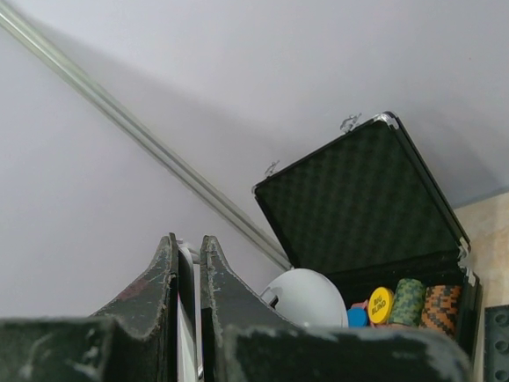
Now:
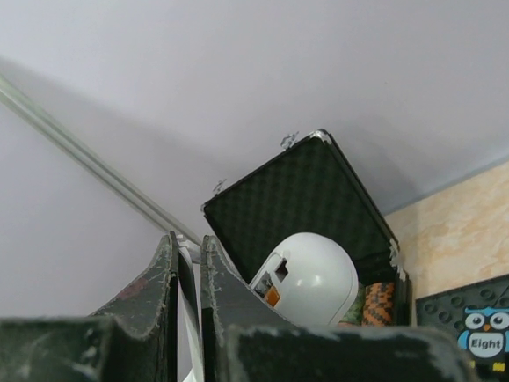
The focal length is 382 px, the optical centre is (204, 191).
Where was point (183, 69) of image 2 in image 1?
[238, 44]
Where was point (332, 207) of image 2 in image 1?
[395, 198]
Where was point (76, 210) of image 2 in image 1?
[128, 186]
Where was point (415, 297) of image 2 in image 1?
[485, 304]
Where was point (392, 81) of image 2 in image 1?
[478, 57]
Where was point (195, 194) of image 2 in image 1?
[249, 177]
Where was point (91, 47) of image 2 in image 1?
[146, 21]
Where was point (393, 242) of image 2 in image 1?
[463, 241]
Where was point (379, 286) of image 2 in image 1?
[442, 289]
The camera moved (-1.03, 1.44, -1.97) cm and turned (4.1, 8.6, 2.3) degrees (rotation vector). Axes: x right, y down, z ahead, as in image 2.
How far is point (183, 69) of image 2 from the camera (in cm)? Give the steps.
In image 1: (238, 44)
Lens distortion: small
With the camera's turn undone = (238, 44) rotated by (-4.1, -8.6, -2.3) degrees = (175, 75)
Parallax in x = 175 − 183 = -8 px, too small to triangulate
Depth ≈ 65.5 cm
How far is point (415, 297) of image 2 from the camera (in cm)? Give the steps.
In image 1: (485, 304)
Lens distortion: small
With the camera's turn undone = (485, 304) rotated by (-4.1, -8.6, -2.3) degrees = (414, 313)
Parallax in y = 313 − 297 = 16 px
Pixels from centre = 313 − 191 = 122 px
Depth = (focal length × move down − pixels from centre × move ahead) ÷ parallax = (382 × 1.44 − 122 × (-1.97)) ÷ 16 = (550.08 − (-240.34)) ÷ 16 = 790.42 ÷ 16 = 49.4 cm
